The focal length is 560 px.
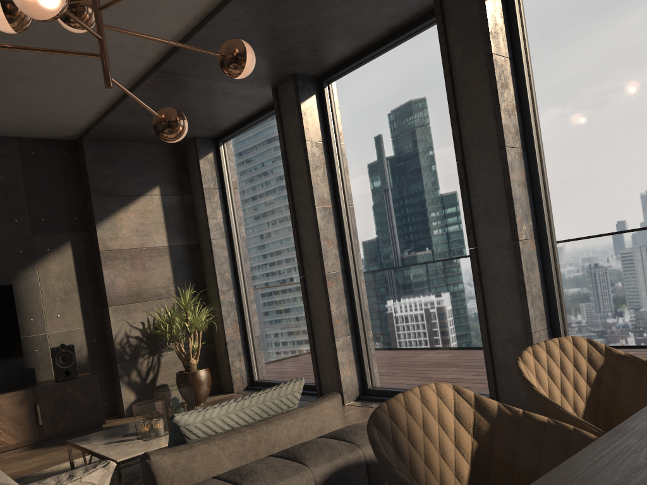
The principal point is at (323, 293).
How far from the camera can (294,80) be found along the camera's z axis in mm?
5011

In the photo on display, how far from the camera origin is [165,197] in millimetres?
6494

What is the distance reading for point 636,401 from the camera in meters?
1.72

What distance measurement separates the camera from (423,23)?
13.8ft

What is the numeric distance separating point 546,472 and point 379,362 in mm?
3752

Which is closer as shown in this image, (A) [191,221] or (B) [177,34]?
(B) [177,34]

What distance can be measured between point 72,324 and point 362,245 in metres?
3.22

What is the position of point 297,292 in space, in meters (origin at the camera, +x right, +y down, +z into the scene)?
(-0.27, -0.01, 5.84)

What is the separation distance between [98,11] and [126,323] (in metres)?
4.22

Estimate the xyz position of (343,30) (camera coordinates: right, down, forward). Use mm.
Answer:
(152, -2013, 4270)

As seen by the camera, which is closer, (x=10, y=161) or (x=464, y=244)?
(x=464, y=244)

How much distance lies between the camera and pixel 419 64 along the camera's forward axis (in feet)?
14.2

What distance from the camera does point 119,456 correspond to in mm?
3125

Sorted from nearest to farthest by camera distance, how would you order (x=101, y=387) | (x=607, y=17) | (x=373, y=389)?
(x=607, y=17) < (x=373, y=389) < (x=101, y=387)

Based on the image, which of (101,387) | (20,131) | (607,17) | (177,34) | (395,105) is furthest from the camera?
(101,387)

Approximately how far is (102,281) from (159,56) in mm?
2617

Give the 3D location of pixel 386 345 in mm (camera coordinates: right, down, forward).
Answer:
(565, 464, 4962)

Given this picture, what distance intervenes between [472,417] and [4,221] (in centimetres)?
559

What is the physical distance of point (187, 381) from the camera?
5.96m

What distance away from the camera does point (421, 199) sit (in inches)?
176

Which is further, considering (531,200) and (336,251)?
(336,251)

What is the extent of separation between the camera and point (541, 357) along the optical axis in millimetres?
1692

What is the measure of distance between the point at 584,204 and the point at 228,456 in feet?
9.30
